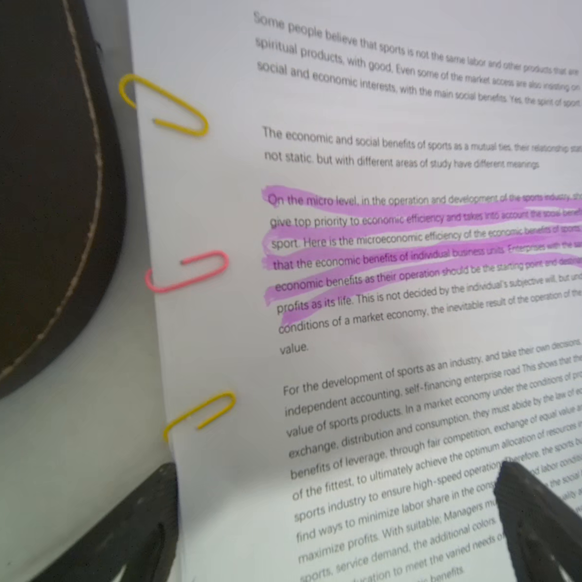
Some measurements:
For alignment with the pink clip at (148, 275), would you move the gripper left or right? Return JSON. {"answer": "left"}
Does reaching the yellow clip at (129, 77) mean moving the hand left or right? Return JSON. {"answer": "left"}
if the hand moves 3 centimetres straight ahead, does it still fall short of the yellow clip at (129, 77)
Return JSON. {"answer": true}
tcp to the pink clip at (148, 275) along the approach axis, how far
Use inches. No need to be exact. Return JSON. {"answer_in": 1}
